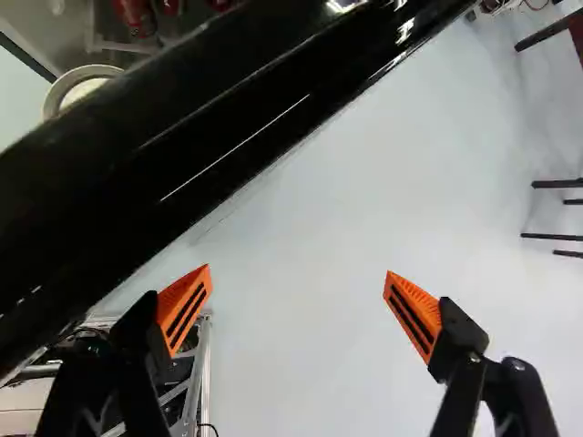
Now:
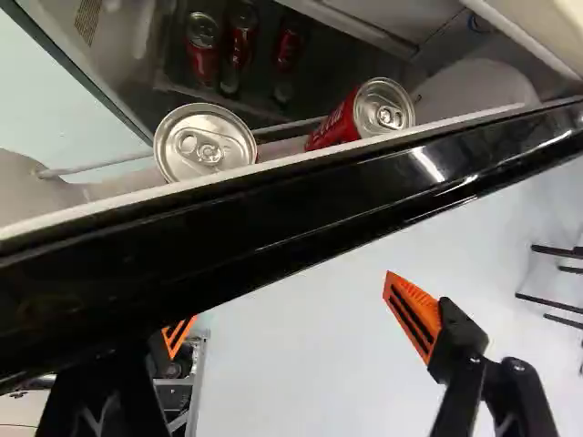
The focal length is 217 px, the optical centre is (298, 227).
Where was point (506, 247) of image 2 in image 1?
[506, 187]
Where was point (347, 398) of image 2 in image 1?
[361, 357]
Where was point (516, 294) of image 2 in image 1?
[522, 234]
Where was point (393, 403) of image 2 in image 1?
[409, 356]
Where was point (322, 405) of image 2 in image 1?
[338, 367]
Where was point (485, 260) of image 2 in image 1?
[486, 203]
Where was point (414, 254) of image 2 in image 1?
[409, 207]
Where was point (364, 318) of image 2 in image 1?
[367, 277]
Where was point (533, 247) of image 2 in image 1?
[534, 183]
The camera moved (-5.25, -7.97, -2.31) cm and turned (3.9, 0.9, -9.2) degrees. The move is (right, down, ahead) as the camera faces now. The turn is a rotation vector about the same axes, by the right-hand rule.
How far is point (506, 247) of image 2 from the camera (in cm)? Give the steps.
Match in image 1: (506, 187)
Lens distortion: too large to triangulate
Depth by eye ~ 133.5 cm
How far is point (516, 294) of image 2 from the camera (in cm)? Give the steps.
Match in image 1: (522, 234)
Lens distortion: too large to triangulate
Depth by eye ~ 138.0 cm
